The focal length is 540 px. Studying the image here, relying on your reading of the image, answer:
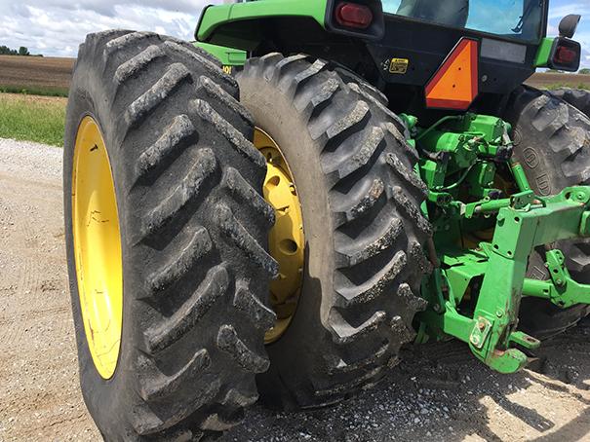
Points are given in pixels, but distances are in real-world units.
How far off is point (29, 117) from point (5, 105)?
270cm

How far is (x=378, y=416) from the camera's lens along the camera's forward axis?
8.74 ft

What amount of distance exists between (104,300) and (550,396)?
238cm

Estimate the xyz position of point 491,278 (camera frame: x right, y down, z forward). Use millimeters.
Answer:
(758, 224, 2082)

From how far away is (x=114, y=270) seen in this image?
255 cm

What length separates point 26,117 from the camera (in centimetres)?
1173

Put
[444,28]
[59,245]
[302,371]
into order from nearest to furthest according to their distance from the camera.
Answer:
[302,371] < [444,28] < [59,245]

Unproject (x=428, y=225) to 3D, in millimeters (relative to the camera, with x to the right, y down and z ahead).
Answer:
(514, 17, 2074)

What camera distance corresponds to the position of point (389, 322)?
81.9 inches

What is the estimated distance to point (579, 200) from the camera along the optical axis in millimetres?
2275

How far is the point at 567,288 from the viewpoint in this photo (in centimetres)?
234

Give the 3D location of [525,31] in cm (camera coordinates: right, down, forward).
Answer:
(134, -110, 313)

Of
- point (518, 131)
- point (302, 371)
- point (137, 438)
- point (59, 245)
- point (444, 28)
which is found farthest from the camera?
point (59, 245)

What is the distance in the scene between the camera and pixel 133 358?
1688 millimetres

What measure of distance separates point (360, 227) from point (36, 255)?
3.45 m

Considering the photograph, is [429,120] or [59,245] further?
[59,245]

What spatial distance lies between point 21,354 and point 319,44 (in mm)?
2364

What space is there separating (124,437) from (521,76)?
285cm

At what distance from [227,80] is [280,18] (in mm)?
939

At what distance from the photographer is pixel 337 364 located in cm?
210

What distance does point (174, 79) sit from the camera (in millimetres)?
1679

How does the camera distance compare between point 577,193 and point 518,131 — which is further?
point 518,131

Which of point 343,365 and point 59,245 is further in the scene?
point 59,245
